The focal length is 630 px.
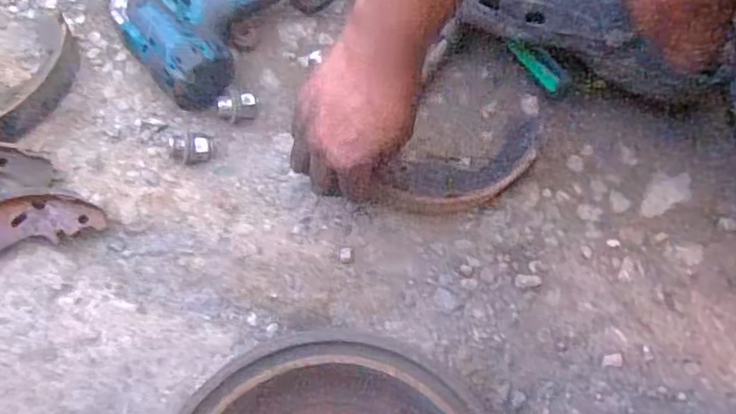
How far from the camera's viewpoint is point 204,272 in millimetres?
501

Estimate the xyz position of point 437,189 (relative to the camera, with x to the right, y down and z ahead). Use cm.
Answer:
(5.6, -1.4, 51.1)

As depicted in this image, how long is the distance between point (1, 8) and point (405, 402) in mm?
510

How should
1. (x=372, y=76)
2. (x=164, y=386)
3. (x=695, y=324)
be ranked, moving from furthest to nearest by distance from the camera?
1. (x=695, y=324)
2. (x=164, y=386)
3. (x=372, y=76)

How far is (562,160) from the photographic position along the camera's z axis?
0.558 metres

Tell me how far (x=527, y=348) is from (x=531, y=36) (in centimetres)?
25.3

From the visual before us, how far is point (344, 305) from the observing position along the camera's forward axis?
0.504 m

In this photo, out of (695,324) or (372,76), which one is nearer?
(372,76)

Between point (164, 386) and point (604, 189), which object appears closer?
point (164, 386)

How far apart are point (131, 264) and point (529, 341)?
0.323 metres

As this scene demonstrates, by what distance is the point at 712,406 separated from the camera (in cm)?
49.6

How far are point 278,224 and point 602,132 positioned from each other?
0.296 meters

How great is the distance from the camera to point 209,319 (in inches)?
19.11

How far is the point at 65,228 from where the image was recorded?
1.594 feet

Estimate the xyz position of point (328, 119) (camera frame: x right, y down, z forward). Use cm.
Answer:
(-2.7, -5.9, 42.5)

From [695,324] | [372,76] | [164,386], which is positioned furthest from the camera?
[695,324]

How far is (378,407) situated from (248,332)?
114 millimetres

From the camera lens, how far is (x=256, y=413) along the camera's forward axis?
1.472 feet

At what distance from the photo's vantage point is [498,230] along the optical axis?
1.752 ft

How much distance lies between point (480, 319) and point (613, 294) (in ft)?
0.367

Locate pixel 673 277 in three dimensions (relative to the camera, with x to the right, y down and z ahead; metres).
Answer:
(0.249, 0.058, 0.529)

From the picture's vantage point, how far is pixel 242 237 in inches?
20.24

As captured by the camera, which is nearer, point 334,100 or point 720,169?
point 334,100
